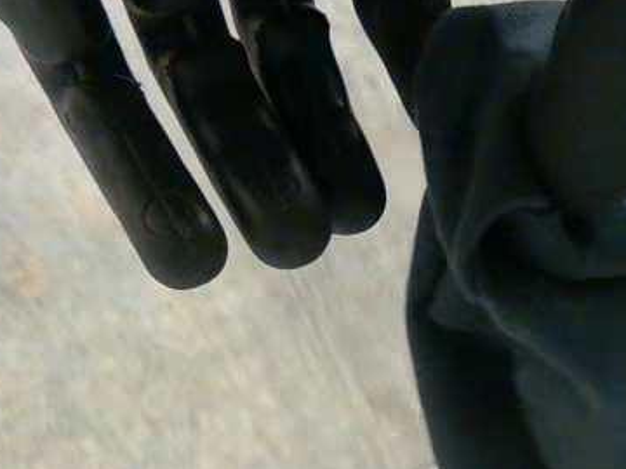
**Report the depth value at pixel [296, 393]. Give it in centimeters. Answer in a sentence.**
Along the camera's viewing axis, pixel [296, 393] is 73.5 centimeters out.

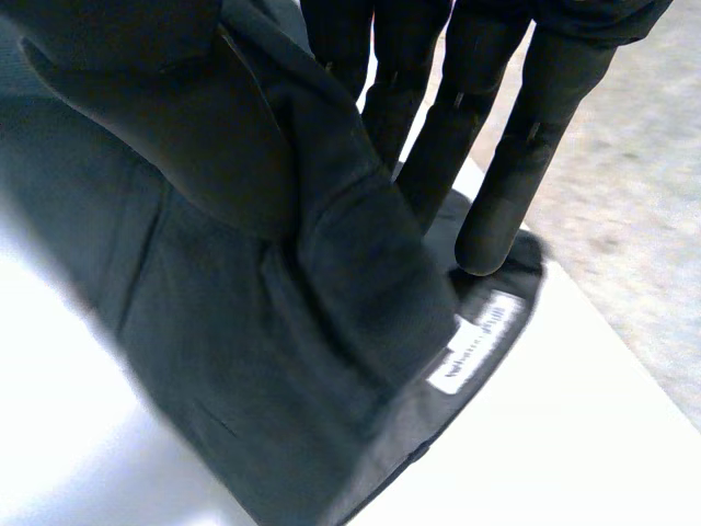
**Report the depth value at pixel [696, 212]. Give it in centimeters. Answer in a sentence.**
Along the camera's viewing axis, pixel [696, 212] is 53.1 centimeters out.

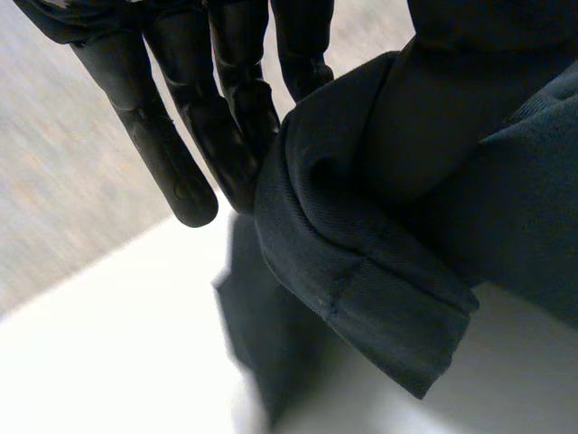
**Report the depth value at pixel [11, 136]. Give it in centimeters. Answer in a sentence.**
Along the camera's viewing axis, pixel [11, 136] is 51.0 centimeters out.

